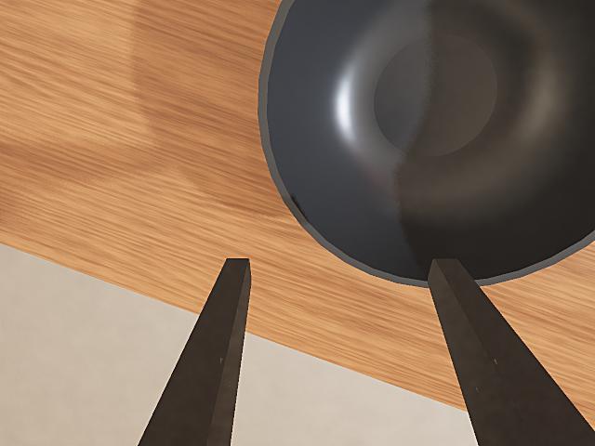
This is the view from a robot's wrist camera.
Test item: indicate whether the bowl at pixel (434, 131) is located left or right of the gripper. right
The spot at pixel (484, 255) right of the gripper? yes
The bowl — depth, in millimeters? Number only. 154
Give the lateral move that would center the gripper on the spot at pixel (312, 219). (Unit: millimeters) left by 6
